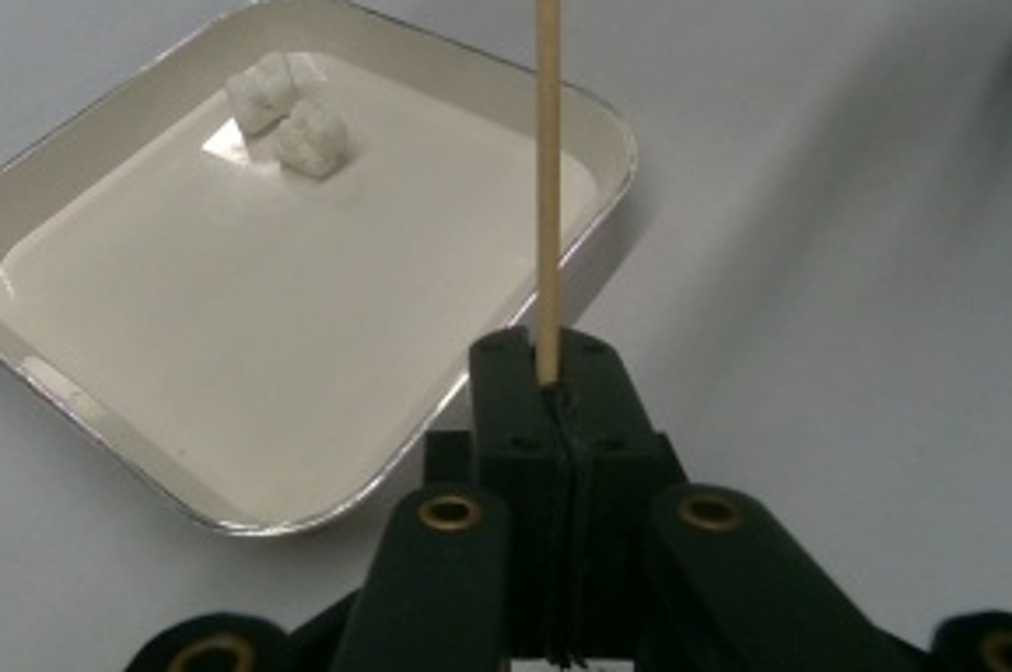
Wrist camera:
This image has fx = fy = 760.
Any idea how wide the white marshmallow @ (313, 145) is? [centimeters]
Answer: 2.1 centimeters
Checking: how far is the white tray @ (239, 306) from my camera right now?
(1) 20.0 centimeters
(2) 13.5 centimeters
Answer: 1
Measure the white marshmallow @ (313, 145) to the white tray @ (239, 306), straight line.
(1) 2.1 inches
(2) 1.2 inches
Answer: 1
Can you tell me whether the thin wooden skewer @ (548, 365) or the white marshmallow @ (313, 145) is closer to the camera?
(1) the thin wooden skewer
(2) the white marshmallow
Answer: 1
